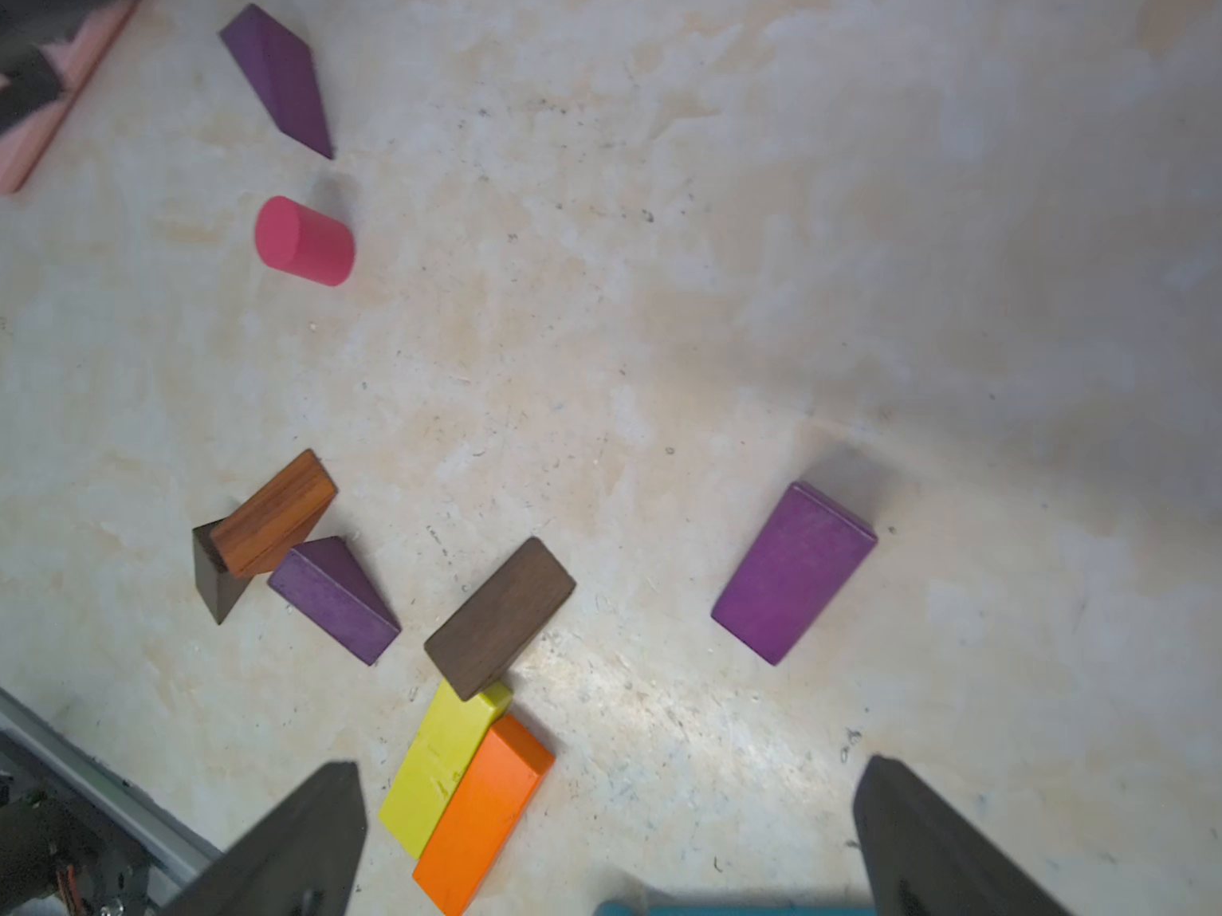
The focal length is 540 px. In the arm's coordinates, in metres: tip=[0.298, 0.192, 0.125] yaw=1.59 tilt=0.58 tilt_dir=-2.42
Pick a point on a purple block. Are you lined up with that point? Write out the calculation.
Purple block: pixel (793, 573)
Going straight down, the gripper lands at: (733, 608)
Gap right in the picture ~ 0.021 m
Gap up in the picture ~ 0.016 m
Picture right, in the arm's axes = (cos(yaw), sin(yaw)) = (cos(1.59), sin(1.59)) = (-0.019, 1.000)
Picture up, in the arm's axes = (-sin(yaw), cos(yaw)) = (-1.000, -0.019)
Move = gap right * picture right + gap up * picture up = 0.021 * (-0.019, 1.000) + 0.016 * (-1.000, -0.019) = (-0.016, 0.021) m
Target = tip + move = (0.298, 0.192) + (-0.016, 0.021) = (0.282, 0.213) m
Distance to move = sqrt((-0.016)**2 + 0.021**2) = 0.026 m
Lined up (within 0.02 m)? 0.026 >= 0.02, so no
